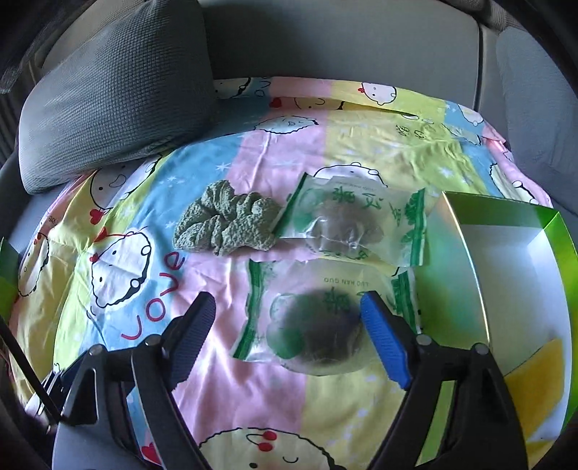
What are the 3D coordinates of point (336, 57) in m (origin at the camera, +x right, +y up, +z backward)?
(0.089, 0.351, -0.325)

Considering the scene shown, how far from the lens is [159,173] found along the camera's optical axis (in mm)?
279

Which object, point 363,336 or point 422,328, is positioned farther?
point 422,328

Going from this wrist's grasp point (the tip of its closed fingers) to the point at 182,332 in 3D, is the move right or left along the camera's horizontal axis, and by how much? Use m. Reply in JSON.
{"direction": "left", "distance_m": 0.044}

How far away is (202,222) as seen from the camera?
193 mm

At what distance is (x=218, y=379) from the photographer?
130mm

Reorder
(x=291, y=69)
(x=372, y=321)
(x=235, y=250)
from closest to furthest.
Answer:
(x=372, y=321) → (x=235, y=250) → (x=291, y=69)

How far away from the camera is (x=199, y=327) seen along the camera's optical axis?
0.289 feet

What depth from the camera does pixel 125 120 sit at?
23.3cm

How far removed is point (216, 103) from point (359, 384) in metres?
0.46

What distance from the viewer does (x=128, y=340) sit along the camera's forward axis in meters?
0.15

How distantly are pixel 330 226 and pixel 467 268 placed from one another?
0.09 metres

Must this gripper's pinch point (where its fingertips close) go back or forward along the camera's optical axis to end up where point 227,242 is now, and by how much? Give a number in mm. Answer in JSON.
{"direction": "forward", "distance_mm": 44}

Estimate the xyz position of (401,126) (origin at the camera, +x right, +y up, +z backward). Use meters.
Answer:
(0.186, 0.185, -0.305)

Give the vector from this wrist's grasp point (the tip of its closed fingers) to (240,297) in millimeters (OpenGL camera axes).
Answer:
(-41, -12, -38)

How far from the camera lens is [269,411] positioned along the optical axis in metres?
0.12

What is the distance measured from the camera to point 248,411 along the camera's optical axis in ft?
0.38

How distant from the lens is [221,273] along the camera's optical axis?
0.18m

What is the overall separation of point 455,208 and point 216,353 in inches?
7.89

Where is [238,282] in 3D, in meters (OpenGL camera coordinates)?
(-0.043, -0.037, -0.175)

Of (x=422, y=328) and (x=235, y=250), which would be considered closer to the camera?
(x=422, y=328)

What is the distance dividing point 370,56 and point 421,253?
413 mm

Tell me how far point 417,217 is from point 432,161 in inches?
6.81

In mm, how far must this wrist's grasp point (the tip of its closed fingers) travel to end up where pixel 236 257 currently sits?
80

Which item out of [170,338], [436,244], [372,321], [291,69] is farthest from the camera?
[291,69]

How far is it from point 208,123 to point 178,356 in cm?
38.4

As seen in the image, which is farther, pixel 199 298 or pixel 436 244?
pixel 436 244
